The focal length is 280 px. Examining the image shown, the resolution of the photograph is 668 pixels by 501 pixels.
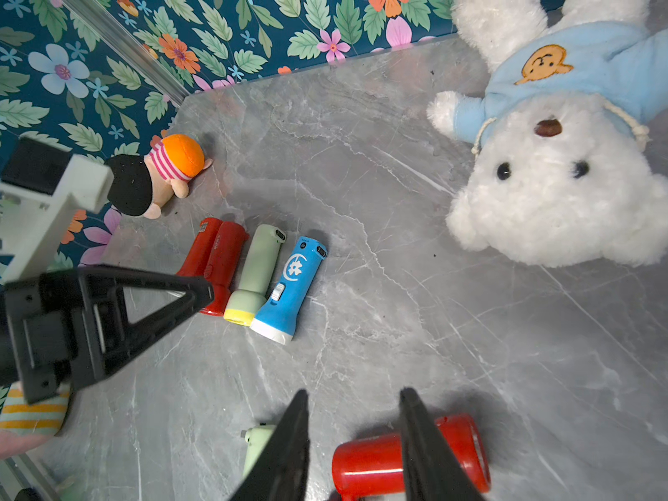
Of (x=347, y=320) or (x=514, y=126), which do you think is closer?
(x=514, y=126)

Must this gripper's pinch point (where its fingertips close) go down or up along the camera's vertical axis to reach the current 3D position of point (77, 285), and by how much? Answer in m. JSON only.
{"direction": "up", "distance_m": 0.028}

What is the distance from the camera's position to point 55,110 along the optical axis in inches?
22.45

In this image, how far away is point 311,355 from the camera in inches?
12.57

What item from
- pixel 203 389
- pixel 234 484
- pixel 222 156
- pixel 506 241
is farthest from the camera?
pixel 222 156

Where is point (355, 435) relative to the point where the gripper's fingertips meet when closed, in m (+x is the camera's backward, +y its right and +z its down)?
(-0.174, 0.016, 0.115)

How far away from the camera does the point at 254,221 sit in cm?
44.2

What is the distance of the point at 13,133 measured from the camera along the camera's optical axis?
531 mm

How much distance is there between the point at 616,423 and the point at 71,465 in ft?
2.098

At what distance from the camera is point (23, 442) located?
420 mm

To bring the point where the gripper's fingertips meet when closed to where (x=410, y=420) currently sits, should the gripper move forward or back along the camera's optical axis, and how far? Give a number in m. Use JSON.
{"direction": "back", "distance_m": 0.017}

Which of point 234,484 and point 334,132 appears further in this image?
point 334,132

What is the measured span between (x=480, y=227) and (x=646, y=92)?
13.2 cm

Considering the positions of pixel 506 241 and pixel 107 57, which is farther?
pixel 107 57

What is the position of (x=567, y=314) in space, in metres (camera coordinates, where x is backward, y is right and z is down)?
(-0.227, 0.195, 0.050)

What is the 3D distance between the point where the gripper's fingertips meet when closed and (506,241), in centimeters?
18.0

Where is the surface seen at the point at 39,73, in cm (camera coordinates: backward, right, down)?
(-54.5, -55.0, -30.8)

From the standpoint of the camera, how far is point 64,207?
184 mm

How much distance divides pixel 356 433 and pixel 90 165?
291 mm

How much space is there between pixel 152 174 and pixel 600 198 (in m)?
0.599

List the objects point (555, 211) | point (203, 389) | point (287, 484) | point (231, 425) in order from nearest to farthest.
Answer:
point (287, 484), point (555, 211), point (231, 425), point (203, 389)

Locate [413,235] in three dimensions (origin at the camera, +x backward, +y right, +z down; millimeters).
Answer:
(-314, 91, -16)

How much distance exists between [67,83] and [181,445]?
67.3 cm

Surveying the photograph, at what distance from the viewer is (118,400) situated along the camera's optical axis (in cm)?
43.0

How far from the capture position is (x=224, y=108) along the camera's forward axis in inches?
24.40

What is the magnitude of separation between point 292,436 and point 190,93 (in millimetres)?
859

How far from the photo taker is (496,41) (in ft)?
0.918
